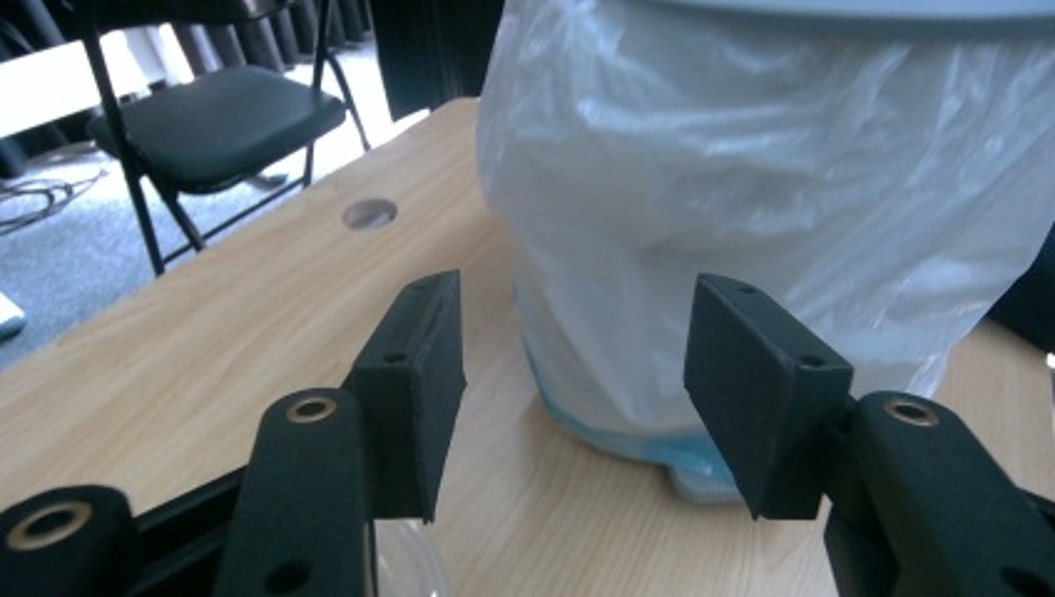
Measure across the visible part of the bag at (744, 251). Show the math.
True size ~ 18.1 cm
Opposite edges: (518, 251), (1038, 251)
Apparent size = 1038 - 518 = 520 px
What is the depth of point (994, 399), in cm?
33.8
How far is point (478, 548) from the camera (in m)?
0.277
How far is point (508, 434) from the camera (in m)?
0.326
